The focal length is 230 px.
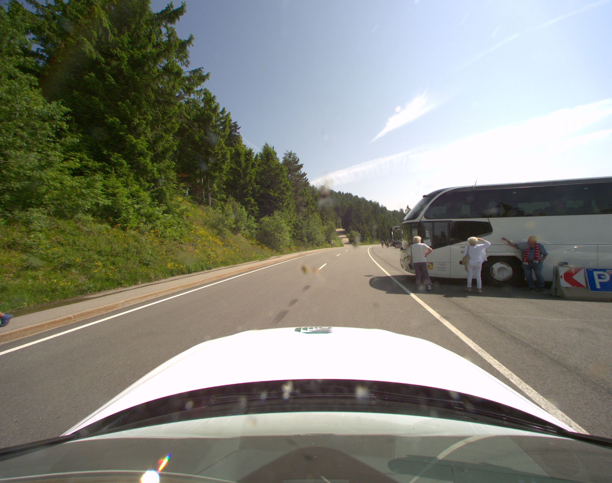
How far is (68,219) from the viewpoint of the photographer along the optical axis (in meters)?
9.21

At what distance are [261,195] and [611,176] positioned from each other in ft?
107

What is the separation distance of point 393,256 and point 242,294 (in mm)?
18227

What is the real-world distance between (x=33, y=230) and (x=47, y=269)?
2013mm

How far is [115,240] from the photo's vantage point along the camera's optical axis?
386 inches

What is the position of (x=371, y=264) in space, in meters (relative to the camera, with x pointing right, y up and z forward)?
(3.92, -1.55, 14.52)

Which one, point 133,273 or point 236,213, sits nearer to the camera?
point 133,273

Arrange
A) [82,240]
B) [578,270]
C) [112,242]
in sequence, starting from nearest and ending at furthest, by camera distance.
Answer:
[578,270]
[82,240]
[112,242]

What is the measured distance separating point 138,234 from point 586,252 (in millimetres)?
17347

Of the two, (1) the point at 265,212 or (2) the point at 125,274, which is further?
(1) the point at 265,212

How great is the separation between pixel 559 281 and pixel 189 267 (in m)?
13.7

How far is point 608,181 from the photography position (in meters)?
6.74

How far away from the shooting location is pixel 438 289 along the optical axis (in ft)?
23.1

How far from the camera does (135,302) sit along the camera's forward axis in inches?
237

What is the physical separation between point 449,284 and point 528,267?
2.16 meters

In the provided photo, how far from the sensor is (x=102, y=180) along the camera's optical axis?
9603 millimetres

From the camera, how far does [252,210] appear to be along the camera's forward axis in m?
31.5

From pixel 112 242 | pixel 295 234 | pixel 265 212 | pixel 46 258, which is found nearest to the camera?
pixel 46 258

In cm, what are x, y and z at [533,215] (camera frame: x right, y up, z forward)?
(695, 75, 712)

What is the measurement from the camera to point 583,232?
6.83 meters

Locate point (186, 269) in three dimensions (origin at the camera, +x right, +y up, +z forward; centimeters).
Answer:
(-606, -144, 1124)

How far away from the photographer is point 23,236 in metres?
7.21

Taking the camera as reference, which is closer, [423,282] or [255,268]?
[423,282]
